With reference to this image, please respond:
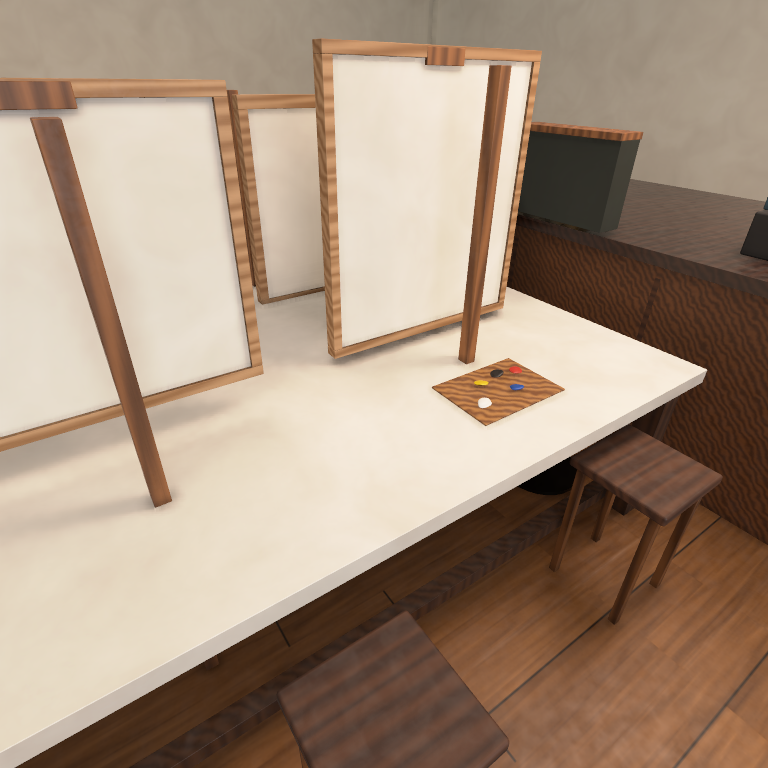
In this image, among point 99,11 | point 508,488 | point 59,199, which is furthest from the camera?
point 99,11

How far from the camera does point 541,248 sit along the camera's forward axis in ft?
9.001

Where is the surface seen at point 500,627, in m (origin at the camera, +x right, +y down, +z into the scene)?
(0.435, 0.909, 1.857)

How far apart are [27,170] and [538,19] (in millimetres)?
5900

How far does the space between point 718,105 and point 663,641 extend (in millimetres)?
4410

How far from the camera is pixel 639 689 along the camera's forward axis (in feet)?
5.497

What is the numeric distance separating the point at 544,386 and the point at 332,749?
4.242ft

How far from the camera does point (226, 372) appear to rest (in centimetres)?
155.6

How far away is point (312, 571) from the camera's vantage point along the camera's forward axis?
1136 mm

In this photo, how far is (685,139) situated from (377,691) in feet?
16.980

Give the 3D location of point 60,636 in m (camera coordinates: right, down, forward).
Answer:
(-0.649, 0.506, 0.997)

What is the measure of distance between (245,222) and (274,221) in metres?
0.256

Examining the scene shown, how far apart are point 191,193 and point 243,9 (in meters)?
5.344

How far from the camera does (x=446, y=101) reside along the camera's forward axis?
1.710 m

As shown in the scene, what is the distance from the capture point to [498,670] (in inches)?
67.81

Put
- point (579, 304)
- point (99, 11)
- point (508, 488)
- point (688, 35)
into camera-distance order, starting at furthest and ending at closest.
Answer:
1. point (99, 11)
2. point (688, 35)
3. point (579, 304)
4. point (508, 488)

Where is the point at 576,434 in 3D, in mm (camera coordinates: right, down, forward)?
(614, 161, 1588)

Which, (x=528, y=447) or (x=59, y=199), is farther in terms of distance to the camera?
(x=528, y=447)

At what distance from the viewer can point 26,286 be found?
115.8cm

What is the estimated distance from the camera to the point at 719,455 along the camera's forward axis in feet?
7.430

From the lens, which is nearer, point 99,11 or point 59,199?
point 59,199

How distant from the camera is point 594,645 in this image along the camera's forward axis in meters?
1.803

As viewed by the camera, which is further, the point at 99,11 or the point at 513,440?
the point at 99,11
